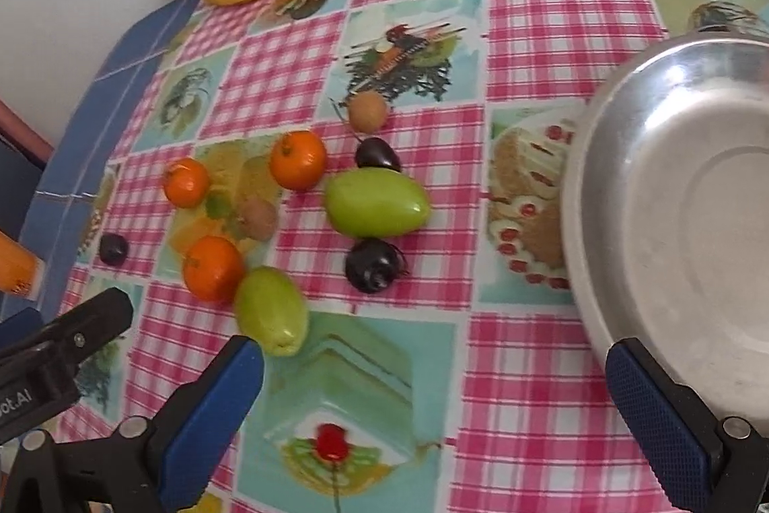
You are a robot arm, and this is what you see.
From where the picture was taken, the green oval fruit located at [369, 202] is about 199 millimeters away.
The silver plate located at [746, 218] lies at a distance from the green oval fruit located at [369, 202] of about 196 millimeters.
The width across the green oval fruit located at [369, 202] works out to 35 millimeters.
The physical length of the green oval fruit located at [369, 202] comes to roughly 53 millimeters.
